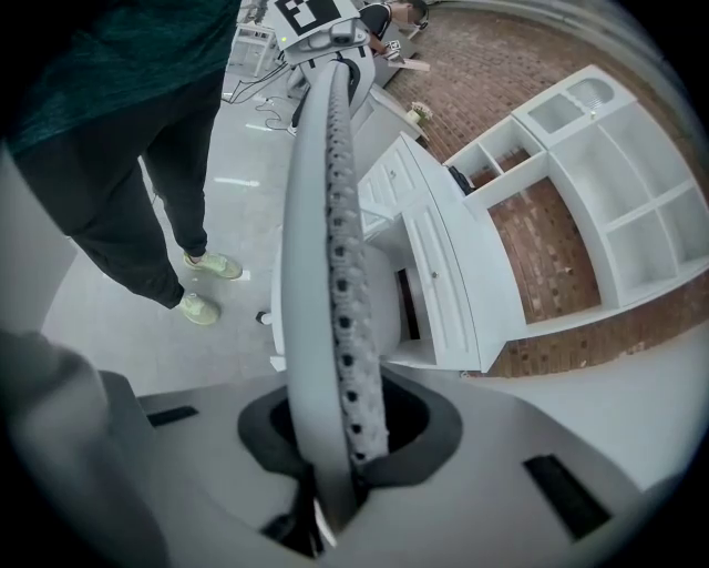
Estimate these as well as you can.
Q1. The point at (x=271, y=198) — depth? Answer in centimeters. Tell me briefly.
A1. In camera coordinates, the point at (x=271, y=198) has a depth of 97.9 centimeters.

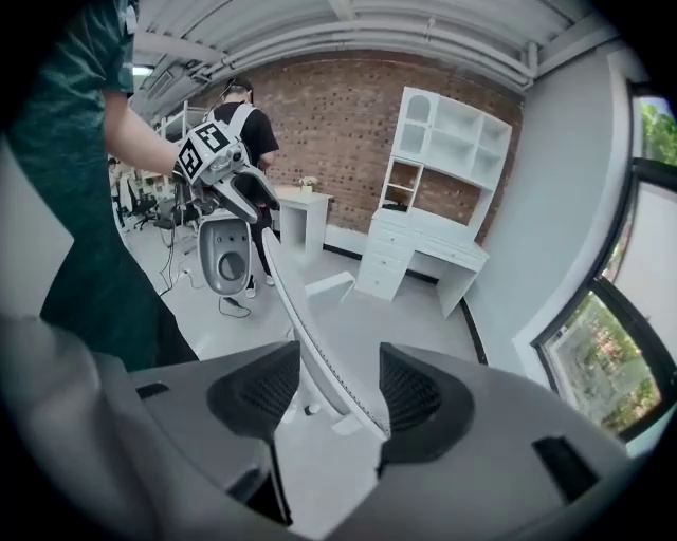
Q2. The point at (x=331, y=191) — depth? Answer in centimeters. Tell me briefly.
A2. In camera coordinates, the point at (x=331, y=191) has a depth of 180.8 centimeters.

